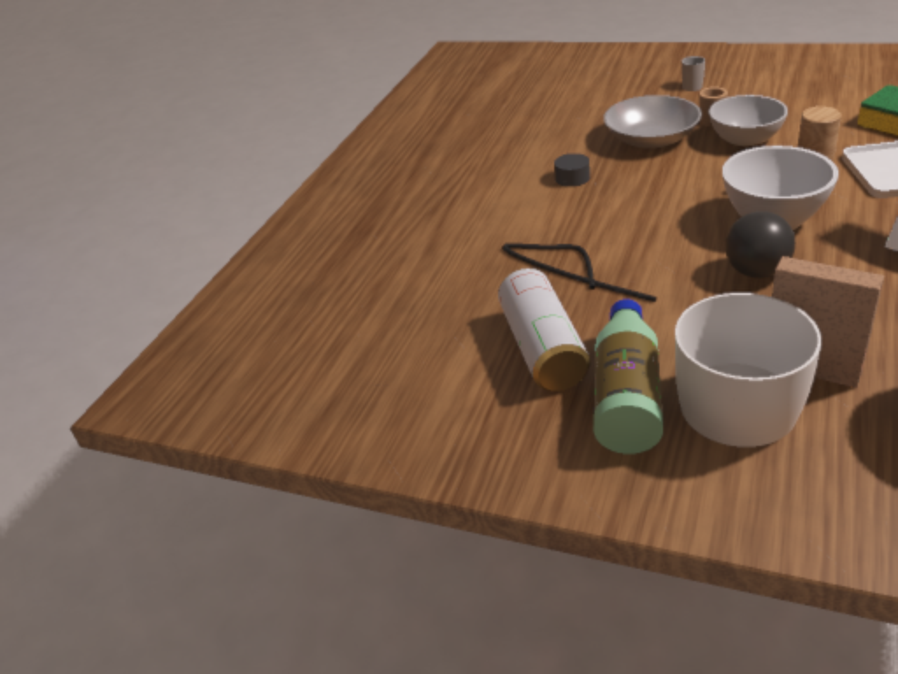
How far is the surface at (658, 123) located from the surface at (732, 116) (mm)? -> 95 mm
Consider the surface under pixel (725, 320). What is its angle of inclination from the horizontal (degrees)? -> 88°
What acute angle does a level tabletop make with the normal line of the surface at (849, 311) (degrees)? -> 0°
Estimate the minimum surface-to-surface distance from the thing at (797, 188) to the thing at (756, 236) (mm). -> 17 mm
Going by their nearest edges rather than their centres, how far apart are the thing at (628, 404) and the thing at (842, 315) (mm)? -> 93 mm
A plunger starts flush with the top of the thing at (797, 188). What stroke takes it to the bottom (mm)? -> 59 mm
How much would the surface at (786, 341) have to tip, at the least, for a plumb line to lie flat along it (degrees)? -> 4°
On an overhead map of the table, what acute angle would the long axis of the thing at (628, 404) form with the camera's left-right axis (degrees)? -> 81°
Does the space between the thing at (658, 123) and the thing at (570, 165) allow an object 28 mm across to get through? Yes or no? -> yes
